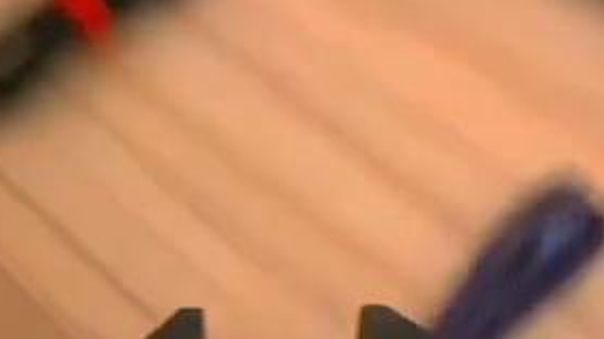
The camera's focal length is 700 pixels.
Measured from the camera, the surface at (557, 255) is 23.3 centimeters away.
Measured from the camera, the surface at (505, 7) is 29.5 centimeters away.
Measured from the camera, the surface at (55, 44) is 25.6 centimeters away.
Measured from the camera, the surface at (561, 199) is 24.6 centimeters away.
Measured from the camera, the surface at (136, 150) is 25.1 centimeters away.
